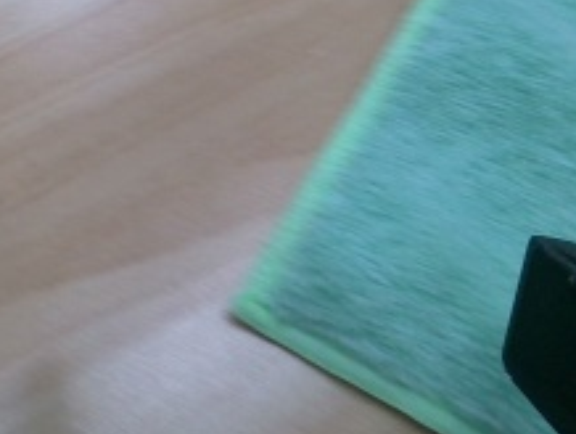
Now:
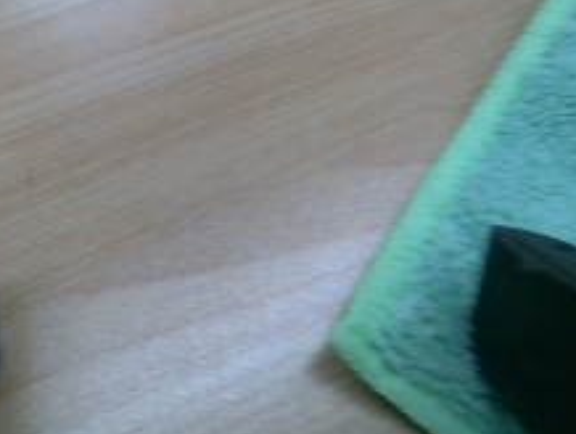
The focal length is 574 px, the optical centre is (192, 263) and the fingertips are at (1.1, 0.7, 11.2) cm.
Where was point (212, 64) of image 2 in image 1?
[142, 85]
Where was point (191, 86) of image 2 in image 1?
[125, 105]
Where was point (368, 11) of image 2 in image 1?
[271, 23]
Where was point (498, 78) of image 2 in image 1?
[374, 69]
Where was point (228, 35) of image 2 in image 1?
[154, 58]
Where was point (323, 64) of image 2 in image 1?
[234, 75]
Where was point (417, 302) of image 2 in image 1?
[308, 266]
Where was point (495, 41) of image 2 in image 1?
[379, 38]
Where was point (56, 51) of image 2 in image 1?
[11, 88]
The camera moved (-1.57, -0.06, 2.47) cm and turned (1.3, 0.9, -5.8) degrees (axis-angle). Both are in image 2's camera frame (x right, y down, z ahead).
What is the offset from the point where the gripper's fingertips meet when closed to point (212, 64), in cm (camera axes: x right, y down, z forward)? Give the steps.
Match in image 1: (142, 85)
Lens distortion: small
With the camera's turn undone = (142, 85) rotated by (-1.3, -0.9, 5.8) degrees = (151, 94)
Shift in x = 151 − 212 = -61 px
Pixels from centre = 151 − 192 = -41 px
Depth = (focal length × move right − pixels from centre × move ahead) ÷ shift = (574 × (-1.57) − (-41) × 2.47) ÷ (-61) = (-901.18 − (-101.27)) ÷ (-61) = -799.91 ÷ (-61) = 13.1 cm
Right of the camera = (x − centre x) × depth ÷ focal length = (212 − 192) × 13.1 ÷ 574 = 0.5 cm
Down from the camera = (y − centre y) × depth ÷ focal length = (64 − 263) × 13.1 ÷ 574 = -4.5 cm
Offset = (right, down, depth) − fingertips = (0.5, -4.5, 13.1) − (1.1, 0.7, 11.2) = (-0.6, -5.2, 1.9) cm
Between the fingers? no
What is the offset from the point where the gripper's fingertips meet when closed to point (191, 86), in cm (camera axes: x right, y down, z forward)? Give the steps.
Match in image 1: (125, 105)
Lens distortion: small
With the camera's turn undone = (125, 105) rotated by (-1.3, -0.9, 5.8) degrees = (132, 112)
Shift in x = 132 − 191 = -59 px
Pixels from centre = 132 − 192 = -60 px
Depth = (focal length × move right − pixels from centre × move ahead) ÷ shift = (574 × (-1.57) − (-60) × 2.47) ÷ (-59) = (-901.18 − (-148.2)) ÷ (-59) = -752.98 ÷ (-59) = 12.8 cm
Right of the camera = (x − centre x) × depth ÷ focal length = (191 − 192) × 12.8 ÷ 574 = 0.0 cm
Down from the camera = (y − centre y) × depth ÷ focal length = (86 − 263) × 12.8 ÷ 574 = -3.9 cm
Offset = (right, down, depth) − fingertips = (0.0, -3.9, 12.8) − (1.1, 0.7, 11.2) = (-1.1, -4.6, 1.6) cm
Between the fingers? no
